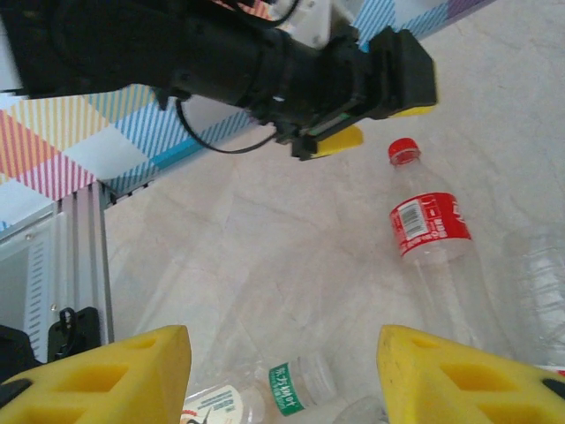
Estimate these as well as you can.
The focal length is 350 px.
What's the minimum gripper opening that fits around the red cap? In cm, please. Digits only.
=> 3.0
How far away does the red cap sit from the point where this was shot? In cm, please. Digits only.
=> 35.6
